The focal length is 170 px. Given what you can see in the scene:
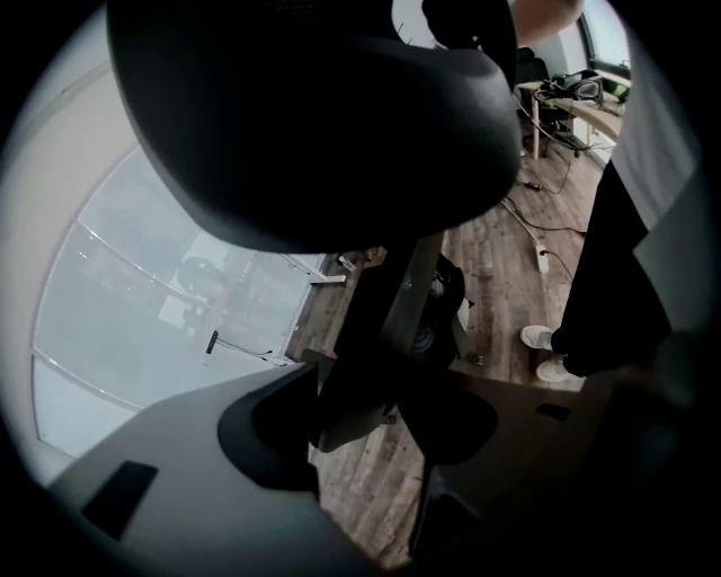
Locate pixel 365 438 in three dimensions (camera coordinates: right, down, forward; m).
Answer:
(0.038, 0.980, 0.872)

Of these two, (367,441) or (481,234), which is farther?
(481,234)

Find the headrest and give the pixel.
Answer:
(305, 114)

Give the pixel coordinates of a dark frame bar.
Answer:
(366, 378)

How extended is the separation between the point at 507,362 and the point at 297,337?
1.77 meters

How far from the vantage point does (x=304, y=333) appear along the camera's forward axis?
168.9cm

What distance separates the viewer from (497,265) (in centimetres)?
92.2

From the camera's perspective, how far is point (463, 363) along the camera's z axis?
80.3cm

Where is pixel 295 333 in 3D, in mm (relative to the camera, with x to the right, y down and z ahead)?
(-706, 516, 1775)

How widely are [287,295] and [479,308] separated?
1.72 metres

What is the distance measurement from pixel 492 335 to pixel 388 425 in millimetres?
808

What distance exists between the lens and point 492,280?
905 millimetres

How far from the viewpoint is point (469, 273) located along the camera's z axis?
1.02 m

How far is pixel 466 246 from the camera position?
1.11 meters

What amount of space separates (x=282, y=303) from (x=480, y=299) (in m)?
1.75

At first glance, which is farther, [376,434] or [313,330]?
[313,330]

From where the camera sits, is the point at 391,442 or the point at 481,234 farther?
the point at 481,234

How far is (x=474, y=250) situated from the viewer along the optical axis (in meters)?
1.06

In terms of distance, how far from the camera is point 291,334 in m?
1.78
